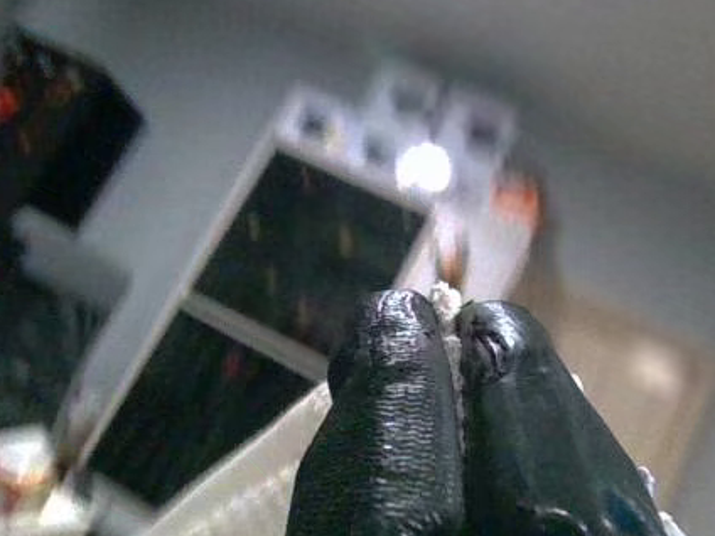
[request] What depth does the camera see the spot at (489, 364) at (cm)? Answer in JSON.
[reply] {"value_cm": 7.5}
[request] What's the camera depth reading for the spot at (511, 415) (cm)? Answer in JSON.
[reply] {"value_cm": 6.8}
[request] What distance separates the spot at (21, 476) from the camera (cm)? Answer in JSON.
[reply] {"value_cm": 119.7}
